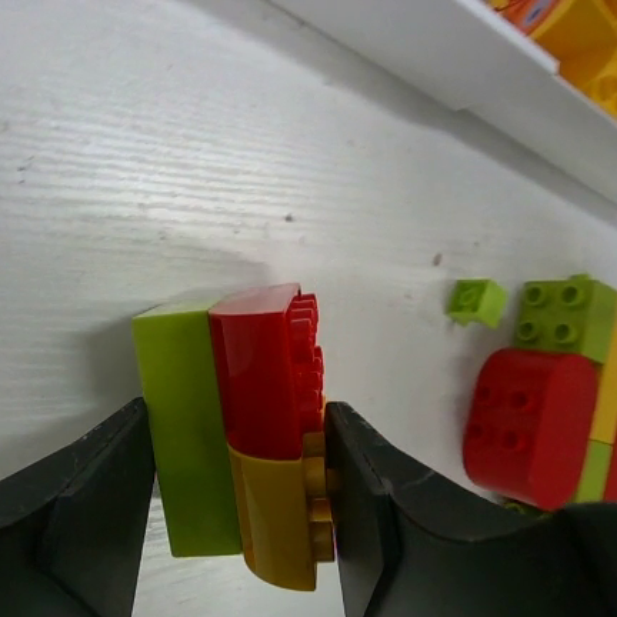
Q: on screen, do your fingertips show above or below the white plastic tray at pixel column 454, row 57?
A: Below
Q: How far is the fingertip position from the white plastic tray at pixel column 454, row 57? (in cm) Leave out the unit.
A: 13.3
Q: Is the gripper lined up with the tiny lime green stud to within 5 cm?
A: Nope
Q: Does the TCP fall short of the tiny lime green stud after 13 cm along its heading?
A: Nope
